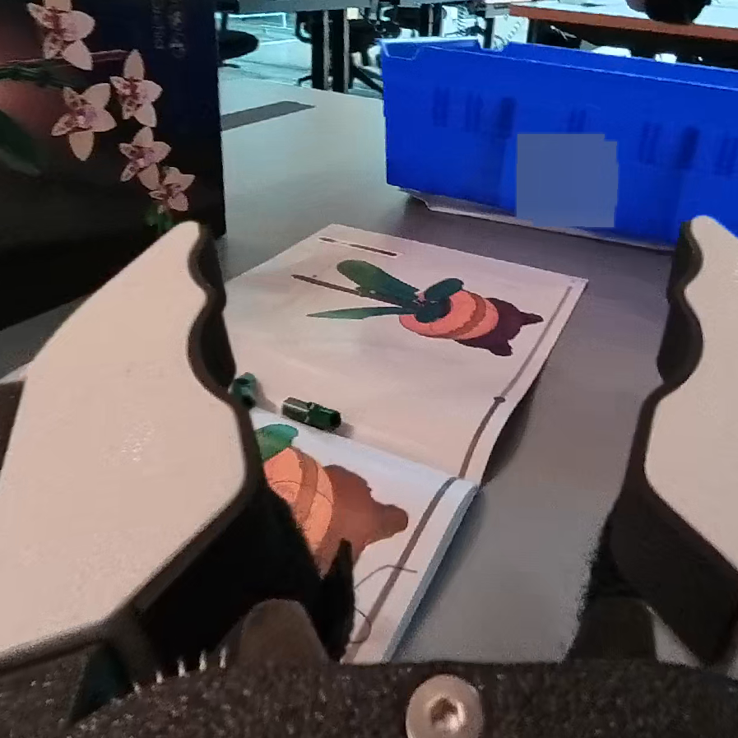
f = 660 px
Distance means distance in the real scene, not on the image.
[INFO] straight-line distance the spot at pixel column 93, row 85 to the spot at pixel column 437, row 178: 230 millimeters
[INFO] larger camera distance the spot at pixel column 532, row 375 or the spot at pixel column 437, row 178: the spot at pixel column 437, row 178
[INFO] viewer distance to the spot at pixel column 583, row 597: 202 millimeters
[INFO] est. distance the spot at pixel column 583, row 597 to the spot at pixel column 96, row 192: 283 millimeters
